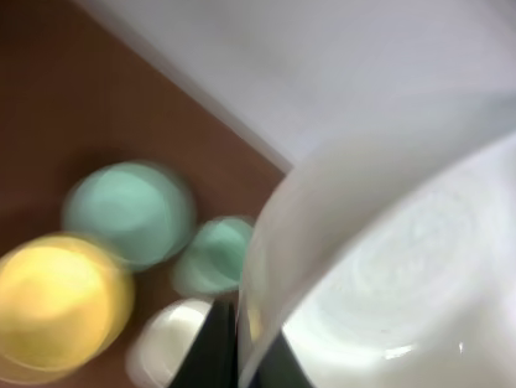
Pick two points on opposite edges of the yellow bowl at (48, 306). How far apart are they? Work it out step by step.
True span ≈ 12.3 cm
Edges: (5, 256), (85, 363)
Apparent span = √((85 − 5)² + (363 − 256)²) = 134 px
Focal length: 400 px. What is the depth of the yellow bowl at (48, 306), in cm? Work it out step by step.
Depth = focal length × true span ÷ apparent span = 400 × 12.3 ÷ 134 = 36.7 cm
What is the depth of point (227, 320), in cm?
8.0
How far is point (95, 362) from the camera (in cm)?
40.5
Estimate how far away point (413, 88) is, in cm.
53.3
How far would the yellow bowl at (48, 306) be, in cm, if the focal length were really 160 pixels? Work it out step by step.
Depth = focal length × true span ÷ apparent span = 160 × 12.3 ÷ 134 = 14.7 cm
